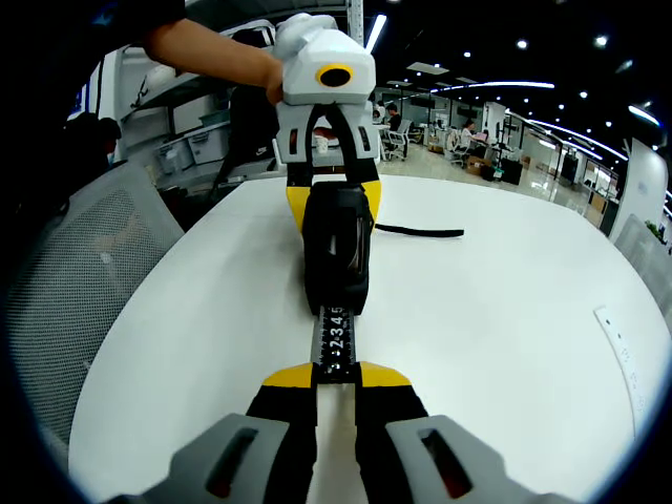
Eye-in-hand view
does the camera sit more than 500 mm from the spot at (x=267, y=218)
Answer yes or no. no
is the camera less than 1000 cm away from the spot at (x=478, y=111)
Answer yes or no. yes
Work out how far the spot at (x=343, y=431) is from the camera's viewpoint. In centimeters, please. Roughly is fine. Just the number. 10
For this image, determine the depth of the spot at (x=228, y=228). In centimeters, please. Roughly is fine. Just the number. 29
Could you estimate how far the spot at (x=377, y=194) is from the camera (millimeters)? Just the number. 192
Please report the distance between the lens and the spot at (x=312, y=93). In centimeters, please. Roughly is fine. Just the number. 14
